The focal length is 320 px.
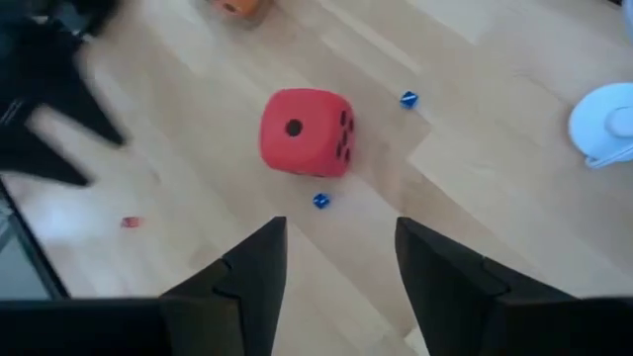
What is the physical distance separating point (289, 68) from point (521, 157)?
0.923ft

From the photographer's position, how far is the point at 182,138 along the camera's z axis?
44.7 centimetres

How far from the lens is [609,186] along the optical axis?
0.29 m

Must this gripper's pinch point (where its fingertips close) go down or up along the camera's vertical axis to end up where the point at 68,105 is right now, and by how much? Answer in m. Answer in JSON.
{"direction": "up", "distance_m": 0.064}

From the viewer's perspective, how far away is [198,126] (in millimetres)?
441

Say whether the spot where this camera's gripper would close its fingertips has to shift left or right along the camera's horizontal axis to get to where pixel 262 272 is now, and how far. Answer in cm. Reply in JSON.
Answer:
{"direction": "left", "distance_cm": 2.2}

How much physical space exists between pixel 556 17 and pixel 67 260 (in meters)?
0.71

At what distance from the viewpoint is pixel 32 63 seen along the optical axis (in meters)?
0.19

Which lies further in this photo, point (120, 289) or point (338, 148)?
point (120, 289)

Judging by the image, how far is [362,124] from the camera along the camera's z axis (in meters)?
0.37

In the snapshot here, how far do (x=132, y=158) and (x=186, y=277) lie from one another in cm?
19.5

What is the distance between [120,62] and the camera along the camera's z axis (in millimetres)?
502

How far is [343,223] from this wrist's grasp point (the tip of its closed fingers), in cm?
25.9

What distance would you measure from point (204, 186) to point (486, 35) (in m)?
0.38

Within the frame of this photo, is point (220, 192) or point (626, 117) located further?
point (220, 192)

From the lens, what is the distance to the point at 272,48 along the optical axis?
0.42m

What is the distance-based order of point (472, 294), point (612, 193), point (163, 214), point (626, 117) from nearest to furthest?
1. point (472, 294)
2. point (626, 117)
3. point (612, 193)
4. point (163, 214)

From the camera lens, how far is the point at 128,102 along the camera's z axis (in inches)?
19.16

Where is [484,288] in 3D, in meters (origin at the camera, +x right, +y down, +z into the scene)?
(0.033, 0.022, 0.061)

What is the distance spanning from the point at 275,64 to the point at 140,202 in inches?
10.67

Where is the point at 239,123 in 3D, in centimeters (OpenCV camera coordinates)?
(-9.8, -7.0, 42.1)

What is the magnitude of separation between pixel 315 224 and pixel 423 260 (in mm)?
293

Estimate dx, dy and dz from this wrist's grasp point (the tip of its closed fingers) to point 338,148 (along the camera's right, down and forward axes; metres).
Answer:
(0.013, -0.045, 0.204)

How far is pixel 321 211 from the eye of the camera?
1.225 ft

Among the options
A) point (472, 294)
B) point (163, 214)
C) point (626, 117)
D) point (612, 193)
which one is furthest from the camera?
point (163, 214)

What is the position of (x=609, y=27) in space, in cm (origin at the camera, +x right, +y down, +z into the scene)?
(28.3, -14.3, 30.6)
